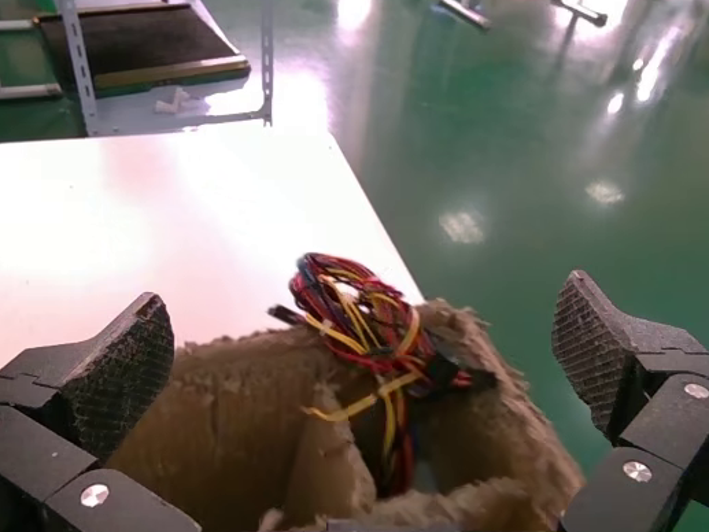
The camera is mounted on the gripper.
Let me know the depth of the spot at (683, 191). I need it in feet. Number only.
7.4
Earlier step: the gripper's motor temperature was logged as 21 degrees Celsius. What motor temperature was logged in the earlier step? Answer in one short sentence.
The motor temperature was logged as 21 degrees Celsius.
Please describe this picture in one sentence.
Two black gripper fingers are held around a rough-edged brown container with a tangle of red, yellow and black wires in it, next to a white table on a shiny green floor.
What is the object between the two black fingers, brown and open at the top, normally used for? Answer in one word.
Storage
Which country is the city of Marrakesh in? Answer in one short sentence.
Marrakesh is in Morocco.
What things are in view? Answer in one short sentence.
There are colored wires, a brown container, a white table, a metal rack, a green floor and two gripper fingers.
